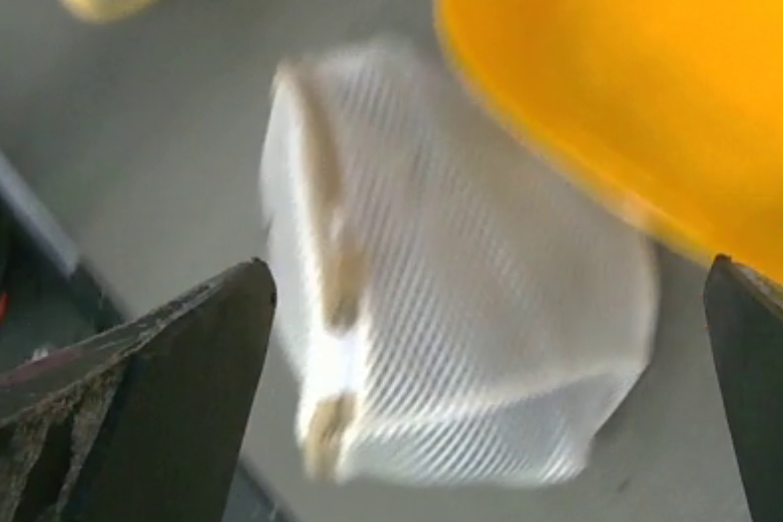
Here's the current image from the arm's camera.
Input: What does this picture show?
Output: A white ribbed mesh item with tan strips lies on a grey surface between two dark gripper fingers, next to a curved yellow-orange object.
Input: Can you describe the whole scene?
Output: Two dark gripper fingers reach in from the lower left and right, with a white mesh item lying on a grey surface between them. A smooth yellow-orange object with a curved edge fills the upper right corner and partly covers the mesh. A small part of something pale yellow shows at the top left, and the surface's edge runs along the lower left.
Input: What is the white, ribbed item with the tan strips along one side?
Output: It looks like a mesh bag.
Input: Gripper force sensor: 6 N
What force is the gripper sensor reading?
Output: The gripper force sensor reads 6 N.
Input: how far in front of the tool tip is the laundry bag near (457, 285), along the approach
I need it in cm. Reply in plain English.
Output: Around 7.0 cm forward.
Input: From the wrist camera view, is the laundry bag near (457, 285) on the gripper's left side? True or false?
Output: true
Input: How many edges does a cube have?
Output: A cube has 12 edges.
